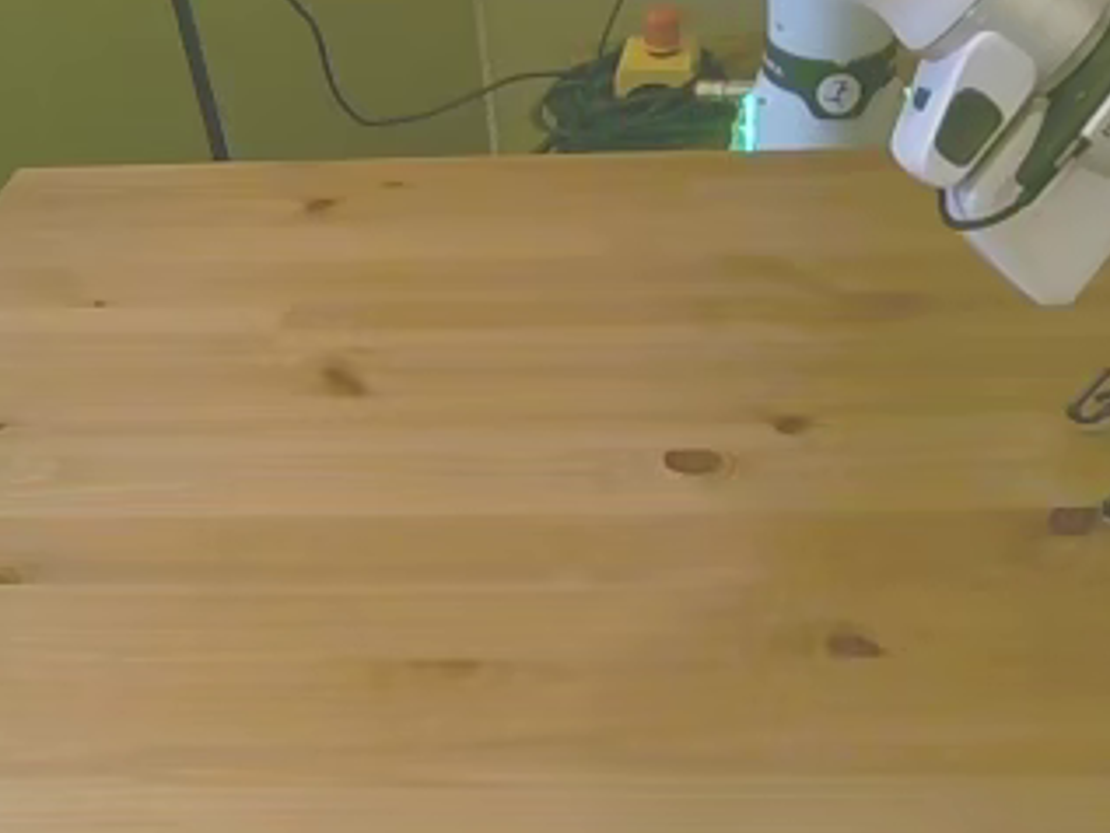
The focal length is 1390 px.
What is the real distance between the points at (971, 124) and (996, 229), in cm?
5.0
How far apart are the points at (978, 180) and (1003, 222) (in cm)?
2.4
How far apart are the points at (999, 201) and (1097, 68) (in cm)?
6.9
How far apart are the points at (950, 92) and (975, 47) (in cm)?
2.2
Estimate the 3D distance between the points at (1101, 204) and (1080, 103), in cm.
4.6
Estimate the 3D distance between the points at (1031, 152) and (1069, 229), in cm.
4.0
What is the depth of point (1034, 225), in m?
0.609
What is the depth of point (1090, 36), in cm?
56.8
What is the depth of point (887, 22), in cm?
59.7
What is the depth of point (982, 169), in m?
0.595
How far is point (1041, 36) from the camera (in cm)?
56.8
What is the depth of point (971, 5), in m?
0.577
